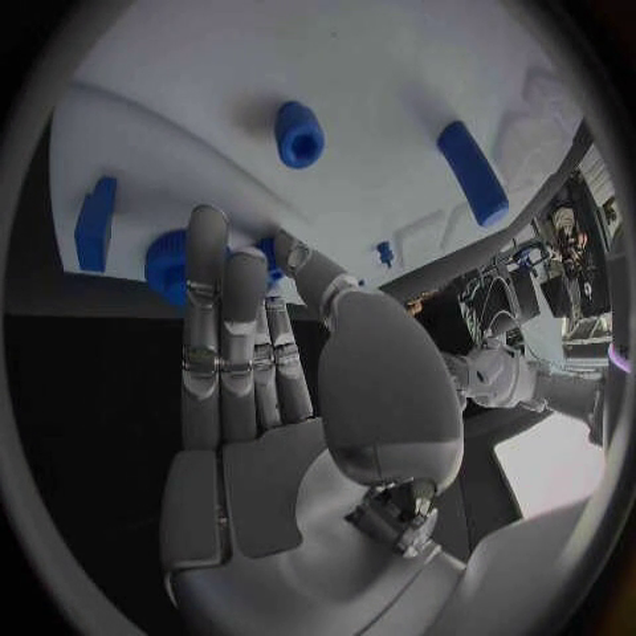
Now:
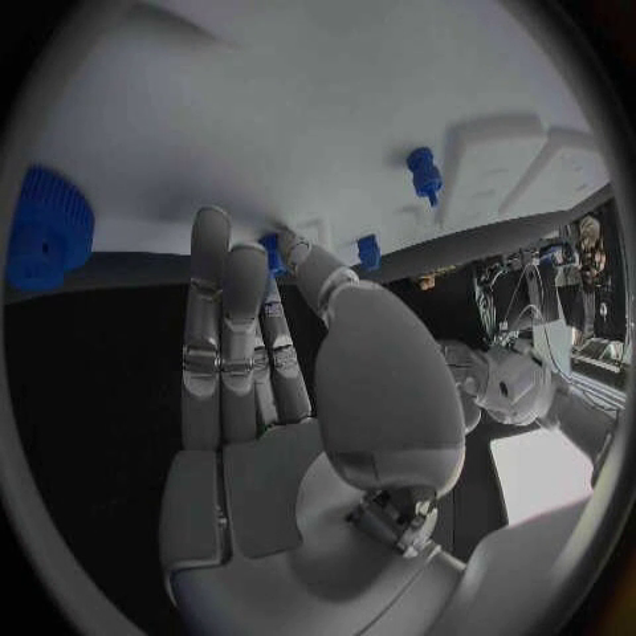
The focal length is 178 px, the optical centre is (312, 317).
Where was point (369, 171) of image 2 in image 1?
[359, 254]
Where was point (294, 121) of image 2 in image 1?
[332, 245]
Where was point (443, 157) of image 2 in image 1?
[395, 241]
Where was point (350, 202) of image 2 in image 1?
[350, 267]
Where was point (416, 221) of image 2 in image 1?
[388, 269]
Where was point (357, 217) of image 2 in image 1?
[352, 273]
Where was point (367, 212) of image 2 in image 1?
[358, 270]
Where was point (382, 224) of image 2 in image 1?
[367, 274]
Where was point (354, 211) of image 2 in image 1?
[351, 271]
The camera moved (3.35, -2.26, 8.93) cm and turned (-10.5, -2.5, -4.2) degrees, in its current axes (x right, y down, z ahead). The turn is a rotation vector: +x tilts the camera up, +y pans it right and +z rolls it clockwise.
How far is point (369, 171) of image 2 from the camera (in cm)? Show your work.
Match in image 1: (359, 254)
Lens distortion: too large to triangulate
Depth: about 7.3 cm
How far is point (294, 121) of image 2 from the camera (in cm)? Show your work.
Match in image 1: (332, 245)
Lens distortion: too large to triangulate
Depth: about 4.4 cm
